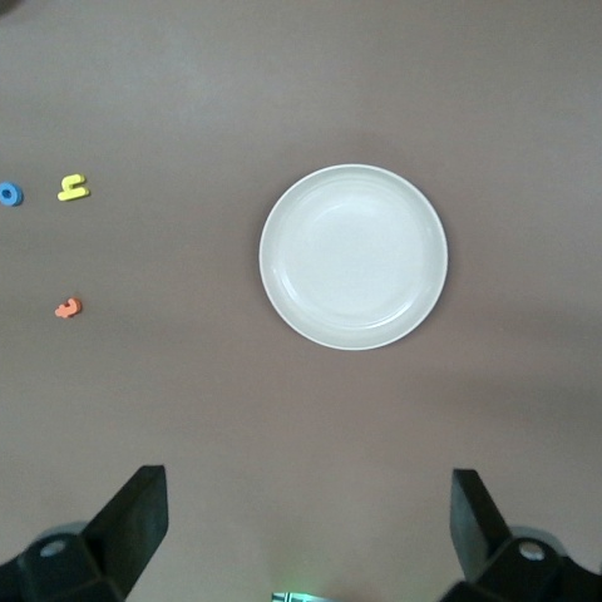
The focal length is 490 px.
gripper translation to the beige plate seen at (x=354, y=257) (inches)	right by 0.9, up by 2.6 and forward by 14.9
